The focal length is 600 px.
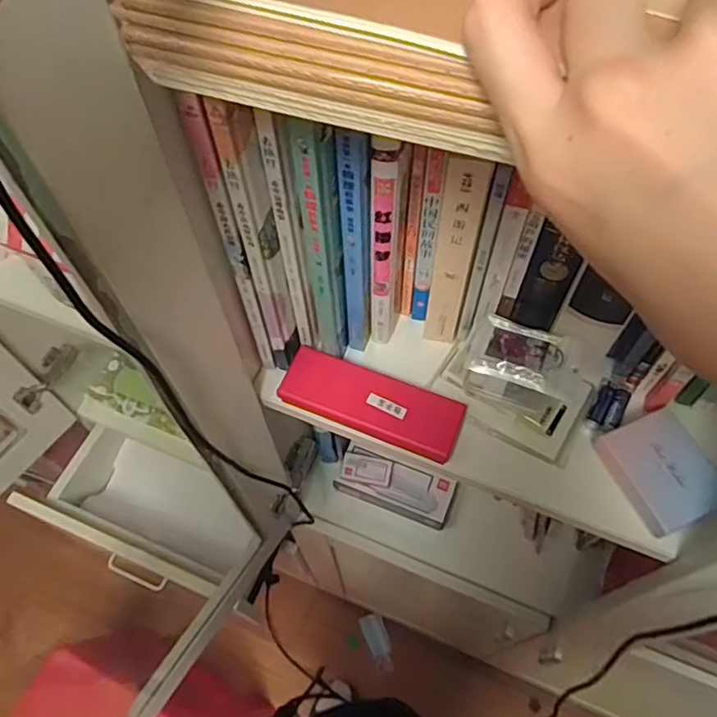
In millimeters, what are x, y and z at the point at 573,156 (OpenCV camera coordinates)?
(48, -45, 133)

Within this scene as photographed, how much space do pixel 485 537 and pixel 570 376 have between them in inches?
17.90

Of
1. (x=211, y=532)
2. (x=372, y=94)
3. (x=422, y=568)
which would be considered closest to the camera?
(x=372, y=94)

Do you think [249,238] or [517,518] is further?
[517,518]

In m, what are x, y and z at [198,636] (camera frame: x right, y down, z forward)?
(-0.200, 0.347, 0.750)

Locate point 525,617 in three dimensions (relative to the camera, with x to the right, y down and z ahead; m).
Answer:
(0.229, 0.356, 0.824)

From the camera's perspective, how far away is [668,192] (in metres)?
0.125

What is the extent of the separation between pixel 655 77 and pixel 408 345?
0.482m

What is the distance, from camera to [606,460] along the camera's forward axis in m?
0.525

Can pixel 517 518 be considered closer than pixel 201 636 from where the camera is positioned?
No

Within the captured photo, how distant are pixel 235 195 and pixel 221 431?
0.225 meters

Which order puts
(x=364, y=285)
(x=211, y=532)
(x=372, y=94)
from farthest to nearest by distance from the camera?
1. (x=211, y=532)
2. (x=364, y=285)
3. (x=372, y=94)

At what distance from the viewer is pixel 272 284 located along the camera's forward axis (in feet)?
1.538

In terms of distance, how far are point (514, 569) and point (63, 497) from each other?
0.719 m

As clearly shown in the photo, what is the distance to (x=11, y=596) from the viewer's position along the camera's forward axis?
1307 mm

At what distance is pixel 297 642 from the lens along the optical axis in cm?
142.3

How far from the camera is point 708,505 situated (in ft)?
1.557

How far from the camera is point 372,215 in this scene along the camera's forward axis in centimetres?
43.7

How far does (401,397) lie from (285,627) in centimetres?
109.7

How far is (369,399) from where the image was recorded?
0.532m

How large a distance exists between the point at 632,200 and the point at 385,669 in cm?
149.6

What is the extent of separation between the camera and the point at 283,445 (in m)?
0.759

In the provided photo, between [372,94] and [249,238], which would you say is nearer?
[372,94]
